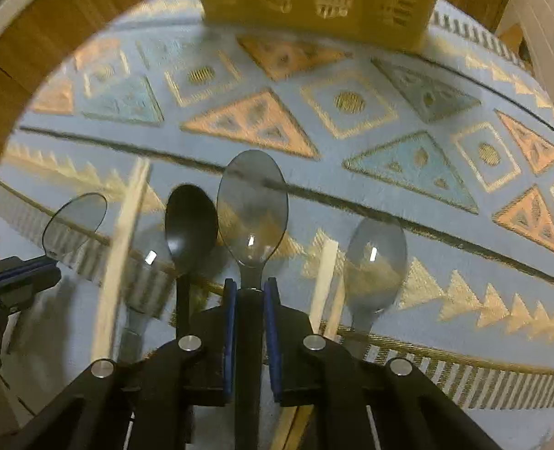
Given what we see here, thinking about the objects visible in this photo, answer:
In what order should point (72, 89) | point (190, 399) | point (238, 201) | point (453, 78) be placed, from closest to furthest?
point (190, 399), point (238, 201), point (453, 78), point (72, 89)

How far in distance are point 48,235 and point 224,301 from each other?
0.153 meters

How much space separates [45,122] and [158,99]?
12.8cm

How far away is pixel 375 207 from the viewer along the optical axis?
14.0 centimetres

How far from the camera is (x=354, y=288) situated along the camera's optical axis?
0.132 m

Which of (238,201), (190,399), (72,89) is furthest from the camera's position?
(72,89)

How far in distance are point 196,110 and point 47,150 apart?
13.9cm

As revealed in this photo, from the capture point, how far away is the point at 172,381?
0.061 m

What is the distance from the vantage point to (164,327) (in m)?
0.134

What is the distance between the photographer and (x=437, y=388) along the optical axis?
0.192 ft

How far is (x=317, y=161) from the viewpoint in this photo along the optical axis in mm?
148

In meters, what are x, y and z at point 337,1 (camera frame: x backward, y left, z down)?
(-0.130, -0.041, -0.136)

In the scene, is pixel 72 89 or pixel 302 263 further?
pixel 72 89

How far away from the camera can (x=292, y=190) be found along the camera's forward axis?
0.478 feet

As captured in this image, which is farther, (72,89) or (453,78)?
(72,89)

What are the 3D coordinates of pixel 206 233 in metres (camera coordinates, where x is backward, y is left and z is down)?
(-0.128, 0.033, 0.004)

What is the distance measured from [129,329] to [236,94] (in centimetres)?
15.5

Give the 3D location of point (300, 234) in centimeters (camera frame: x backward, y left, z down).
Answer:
(-14.0, -1.2, 0.5)

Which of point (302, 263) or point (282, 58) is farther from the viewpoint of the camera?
point (282, 58)

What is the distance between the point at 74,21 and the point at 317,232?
70.1 cm

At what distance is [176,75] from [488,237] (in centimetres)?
22.9

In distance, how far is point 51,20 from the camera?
1.074 feet

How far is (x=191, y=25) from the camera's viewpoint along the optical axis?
184 millimetres
